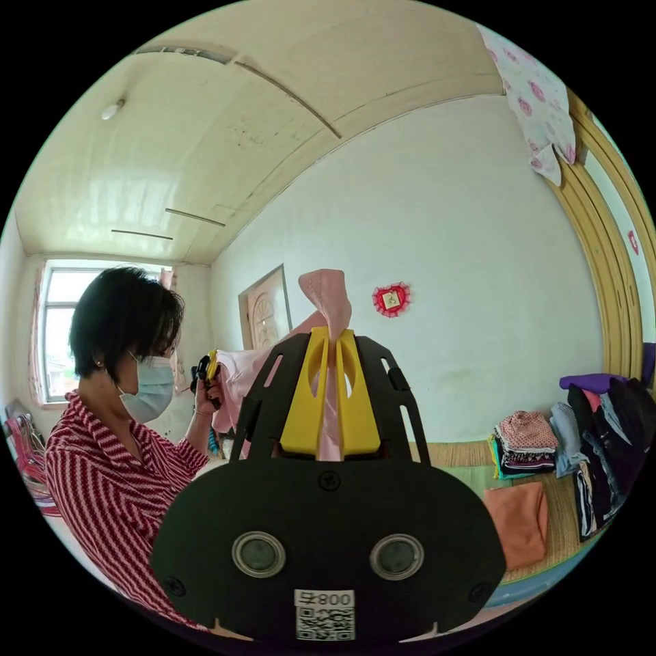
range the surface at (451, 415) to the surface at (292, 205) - 2.96 m.
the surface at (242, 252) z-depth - 2.99 m.
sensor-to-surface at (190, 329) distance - 3.36 m.
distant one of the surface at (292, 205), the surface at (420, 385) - The surface at (292, 205).
